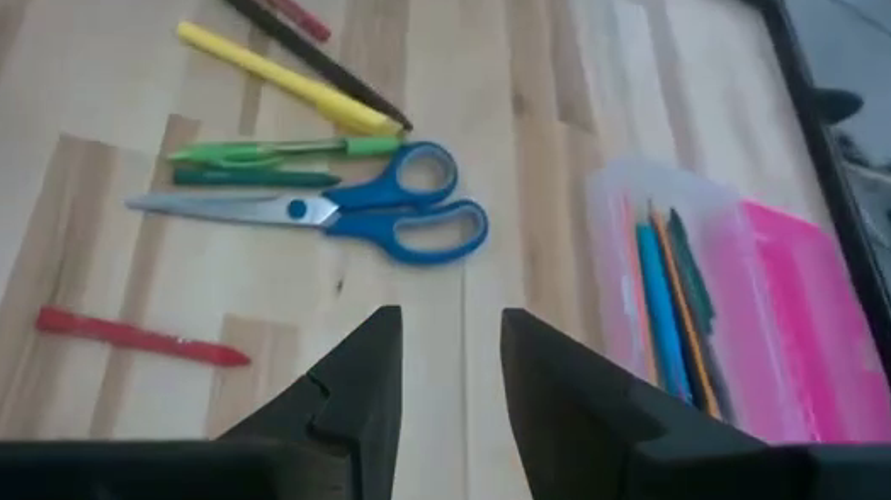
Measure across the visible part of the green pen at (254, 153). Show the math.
Physical size ≈ 12.7 cm
Edges: (169, 157), (396, 149)
Size in the image = √((396 − 169)² + (157 − 149)²) = 227 px
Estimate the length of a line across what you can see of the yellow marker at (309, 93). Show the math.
Physical size ≈ 13.3 cm
Edges: (177, 27), (393, 135)
Size in the image = √((393 − 177)² + (135 − 27)²) = 241 px
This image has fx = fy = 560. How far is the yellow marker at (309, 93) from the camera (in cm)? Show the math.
Depth = focal length × physical size / size in the image = 560 × 13.3 / 241 = 30.9 cm
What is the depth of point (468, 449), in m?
0.29
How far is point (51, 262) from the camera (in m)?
0.23
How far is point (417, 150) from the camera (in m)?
0.34
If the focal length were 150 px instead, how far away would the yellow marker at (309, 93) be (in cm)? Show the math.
Depth = focal length × physical size / size in the image = 150 × 13.3 / 241 = 8.3 cm
